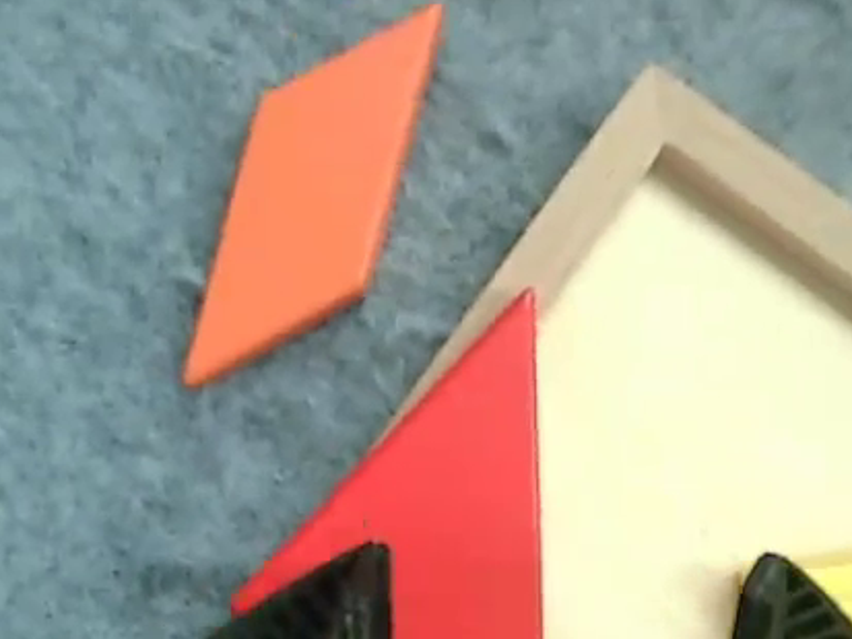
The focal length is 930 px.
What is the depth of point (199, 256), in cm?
16.2
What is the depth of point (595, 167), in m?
0.154
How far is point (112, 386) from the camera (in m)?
0.162
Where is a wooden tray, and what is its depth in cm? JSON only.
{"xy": [698, 132], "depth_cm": 15.2}
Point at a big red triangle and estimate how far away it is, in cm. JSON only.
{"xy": [461, 541], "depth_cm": 14.0}
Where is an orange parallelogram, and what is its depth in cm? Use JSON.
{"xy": [316, 190], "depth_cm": 15.3}
